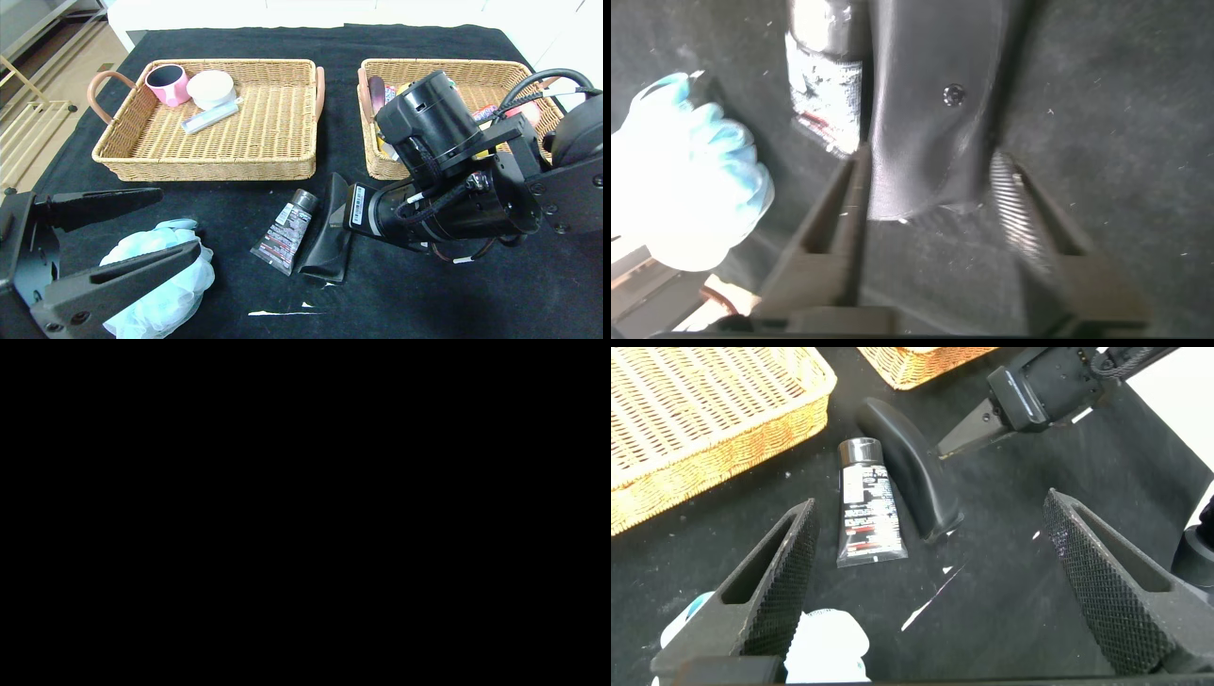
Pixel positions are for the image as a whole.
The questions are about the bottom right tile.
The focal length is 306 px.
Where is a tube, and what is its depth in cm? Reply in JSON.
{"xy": [867, 502], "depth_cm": 31.0}
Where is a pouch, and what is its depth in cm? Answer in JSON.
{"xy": [907, 460], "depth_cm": 33.9}
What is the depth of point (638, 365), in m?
0.313
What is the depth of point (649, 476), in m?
0.227
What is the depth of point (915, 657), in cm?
29.4
